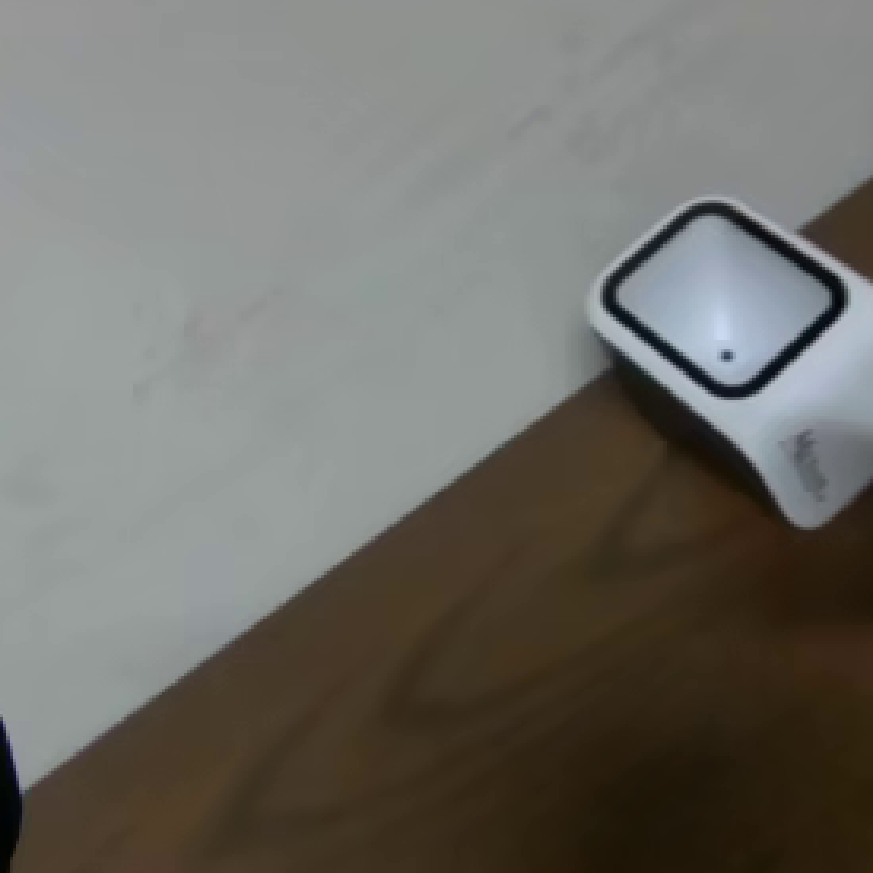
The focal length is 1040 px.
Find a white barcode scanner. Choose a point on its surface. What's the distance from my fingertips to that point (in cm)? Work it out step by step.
Where the fingertips would meet: pixel (485, 768), depth ≈ 9.5 cm
White barcode scanner: pixel (776, 366), depth ≈ 39.7 cm
Forward = object depth - fingertip depth = 39.7 - 9.5 = 30.2 cm
Right of the fingertips ≈ 10.9 cm
Down from the fingertips ≈ -4.8 cm
Total distance = sqrt(forward^2 + right^2 + down^2) = sqrt(30.2^2 + 10.9^2 + (-4.8)^2) = 32.5 cm
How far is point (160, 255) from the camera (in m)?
0.42
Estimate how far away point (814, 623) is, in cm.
39.0
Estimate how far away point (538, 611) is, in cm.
44.9
